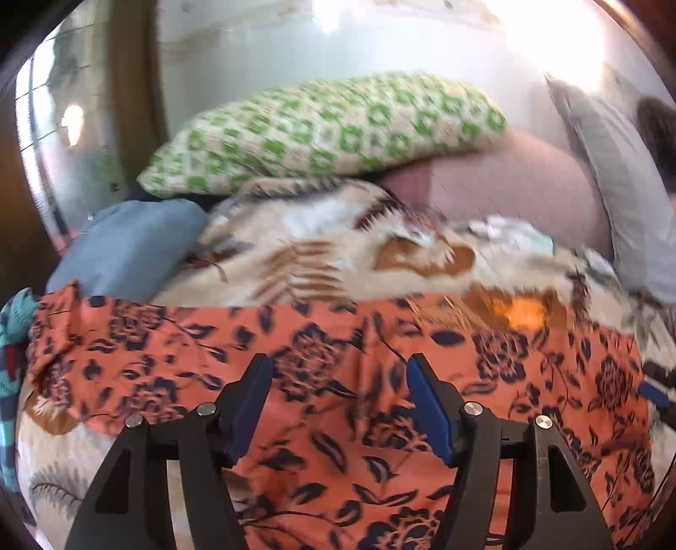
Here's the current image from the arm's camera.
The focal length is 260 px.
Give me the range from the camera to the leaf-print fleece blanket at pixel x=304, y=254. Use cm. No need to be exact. 34 cm
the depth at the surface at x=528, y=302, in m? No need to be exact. 0.26 m
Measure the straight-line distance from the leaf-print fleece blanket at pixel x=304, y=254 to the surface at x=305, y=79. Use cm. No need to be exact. 66 cm
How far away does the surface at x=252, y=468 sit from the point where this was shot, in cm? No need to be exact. 14 cm
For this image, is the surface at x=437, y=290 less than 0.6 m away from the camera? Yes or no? yes
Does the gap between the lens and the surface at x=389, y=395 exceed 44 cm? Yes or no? no
